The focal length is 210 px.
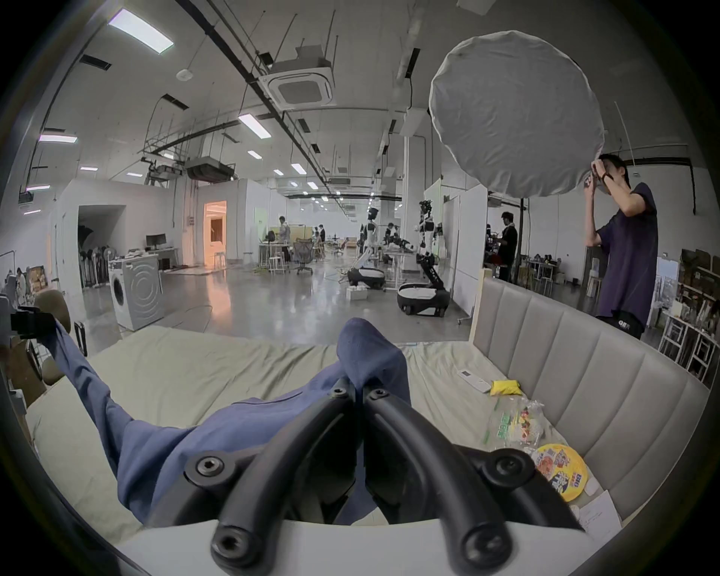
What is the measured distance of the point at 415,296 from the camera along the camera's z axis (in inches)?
106.18

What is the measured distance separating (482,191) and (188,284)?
5.909 meters

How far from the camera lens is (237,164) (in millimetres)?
5903

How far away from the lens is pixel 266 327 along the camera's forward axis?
2.292 meters

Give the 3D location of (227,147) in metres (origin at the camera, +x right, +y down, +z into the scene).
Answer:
(-4.510, -4.741, 5.235)

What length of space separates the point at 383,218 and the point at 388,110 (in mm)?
3551

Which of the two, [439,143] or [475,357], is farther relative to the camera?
[439,143]

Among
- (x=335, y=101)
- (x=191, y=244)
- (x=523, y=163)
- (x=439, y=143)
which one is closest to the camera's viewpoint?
(x=523, y=163)

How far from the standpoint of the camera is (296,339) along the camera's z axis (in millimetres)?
2057

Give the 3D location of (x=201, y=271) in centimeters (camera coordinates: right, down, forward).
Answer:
(-472.7, -50.5, 520.4)

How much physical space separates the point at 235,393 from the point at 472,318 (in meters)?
2.661

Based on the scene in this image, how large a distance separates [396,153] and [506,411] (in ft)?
24.503

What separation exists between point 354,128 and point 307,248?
4442mm

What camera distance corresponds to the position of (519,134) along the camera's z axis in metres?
0.588

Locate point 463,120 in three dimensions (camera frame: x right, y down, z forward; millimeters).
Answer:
(463, -750, 686)

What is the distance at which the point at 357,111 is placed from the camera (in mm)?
4993

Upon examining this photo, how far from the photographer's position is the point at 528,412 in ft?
1.417

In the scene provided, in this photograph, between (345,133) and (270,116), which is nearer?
(270,116)

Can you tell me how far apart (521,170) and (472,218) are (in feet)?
6.695

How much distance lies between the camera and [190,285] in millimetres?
3875

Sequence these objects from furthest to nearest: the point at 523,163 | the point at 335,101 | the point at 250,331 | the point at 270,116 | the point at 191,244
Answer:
the point at 191,244
the point at 270,116
the point at 335,101
the point at 250,331
the point at 523,163

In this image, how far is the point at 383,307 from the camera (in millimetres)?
3110
